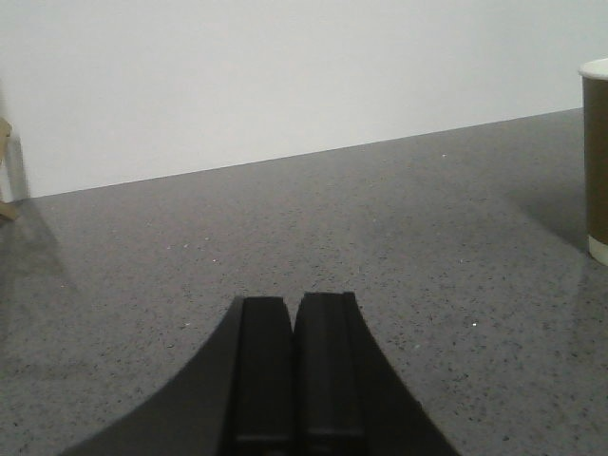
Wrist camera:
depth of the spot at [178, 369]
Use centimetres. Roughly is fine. Maybe 28 cm.
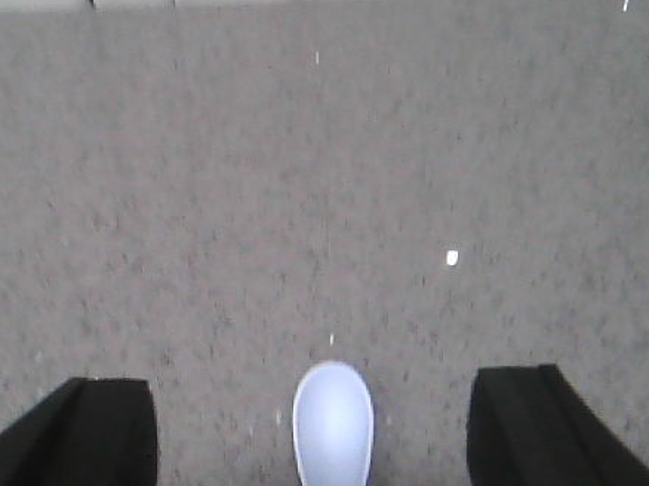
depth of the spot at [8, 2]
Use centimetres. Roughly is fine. Maybe 53 cm.
